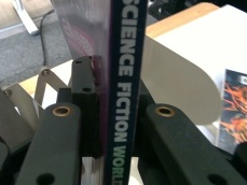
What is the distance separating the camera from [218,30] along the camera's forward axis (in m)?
0.575

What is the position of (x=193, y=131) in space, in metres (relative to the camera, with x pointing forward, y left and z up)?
(0.071, -0.019, -0.011)

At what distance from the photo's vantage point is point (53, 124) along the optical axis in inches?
2.69

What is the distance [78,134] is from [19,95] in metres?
0.191

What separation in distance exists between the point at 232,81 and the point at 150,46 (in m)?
0.227

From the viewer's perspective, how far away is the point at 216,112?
24.6 cm

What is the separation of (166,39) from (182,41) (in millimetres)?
35

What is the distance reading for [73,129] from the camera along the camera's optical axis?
2.63 inches

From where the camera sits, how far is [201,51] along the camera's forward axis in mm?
522

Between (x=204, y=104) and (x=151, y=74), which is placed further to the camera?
(x=151, y=74)

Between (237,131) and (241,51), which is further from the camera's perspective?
(241,51)

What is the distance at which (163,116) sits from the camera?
0.077m

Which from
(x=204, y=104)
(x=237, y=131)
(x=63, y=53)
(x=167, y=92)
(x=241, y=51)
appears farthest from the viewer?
(x=63, y=53)

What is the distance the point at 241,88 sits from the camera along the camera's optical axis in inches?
16.61

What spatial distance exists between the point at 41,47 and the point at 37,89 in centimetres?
135.3

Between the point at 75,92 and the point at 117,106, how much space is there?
0.027 m

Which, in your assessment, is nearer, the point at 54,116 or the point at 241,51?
the point at 54,116

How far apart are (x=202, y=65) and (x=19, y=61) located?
1.218 metres

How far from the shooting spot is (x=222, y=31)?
572 mm

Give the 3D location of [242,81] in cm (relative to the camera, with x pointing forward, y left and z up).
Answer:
(43.3, -19.8, 2.1)

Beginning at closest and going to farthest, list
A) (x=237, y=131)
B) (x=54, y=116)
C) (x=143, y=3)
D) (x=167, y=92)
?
(x=143, y=3), (x=54, y=116), (x=167, y=92), (x=237, y=131)

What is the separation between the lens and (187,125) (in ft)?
0.243

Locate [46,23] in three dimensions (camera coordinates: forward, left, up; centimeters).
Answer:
(168.5, 58.1, 53.0)
